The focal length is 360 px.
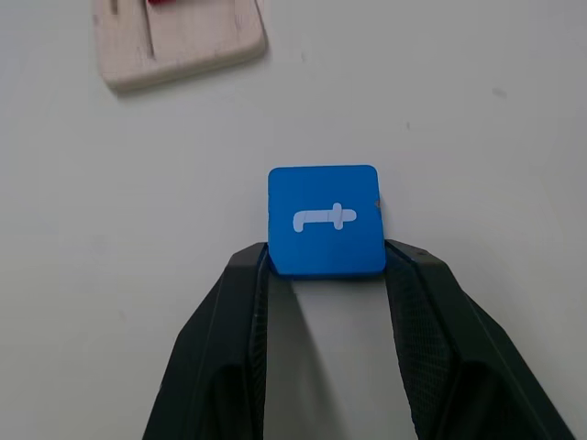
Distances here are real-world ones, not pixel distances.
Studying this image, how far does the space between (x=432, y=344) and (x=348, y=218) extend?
0.039 meters

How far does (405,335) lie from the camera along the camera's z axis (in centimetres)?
8.0

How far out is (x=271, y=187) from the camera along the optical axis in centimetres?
9.9

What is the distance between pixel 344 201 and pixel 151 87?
0.310 ft

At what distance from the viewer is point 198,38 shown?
0.143 meters

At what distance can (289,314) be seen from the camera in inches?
4.31

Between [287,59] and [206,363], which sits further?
[287,59]

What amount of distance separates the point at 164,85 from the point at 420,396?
0.443 ft

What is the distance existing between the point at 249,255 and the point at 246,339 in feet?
0.088

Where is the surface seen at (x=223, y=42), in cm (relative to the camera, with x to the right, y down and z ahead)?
(-2.6, -6.9, 14.1)

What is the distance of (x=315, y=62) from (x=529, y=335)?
0.120 m

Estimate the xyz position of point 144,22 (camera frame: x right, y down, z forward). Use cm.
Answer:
(-5.9, -8.1, 14.6)

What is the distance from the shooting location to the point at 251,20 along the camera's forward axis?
0.469 feet

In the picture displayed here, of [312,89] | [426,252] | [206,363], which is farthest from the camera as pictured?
[312,89]

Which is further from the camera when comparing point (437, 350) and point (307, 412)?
point (307, 412)

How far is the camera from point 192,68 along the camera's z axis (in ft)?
0.458

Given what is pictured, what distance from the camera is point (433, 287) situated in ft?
0.231

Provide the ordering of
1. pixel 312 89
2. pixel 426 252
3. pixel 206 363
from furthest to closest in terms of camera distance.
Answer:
pixel 312 89 > pixel 426 252 > pixel 206 363

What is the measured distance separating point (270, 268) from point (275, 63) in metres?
0.089

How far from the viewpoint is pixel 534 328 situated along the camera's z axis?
0.347ft

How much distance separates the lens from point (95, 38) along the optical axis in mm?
143

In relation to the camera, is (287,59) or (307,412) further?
(287,59)

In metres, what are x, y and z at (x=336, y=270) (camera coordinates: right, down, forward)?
(0.012, 0.013, 0.093)
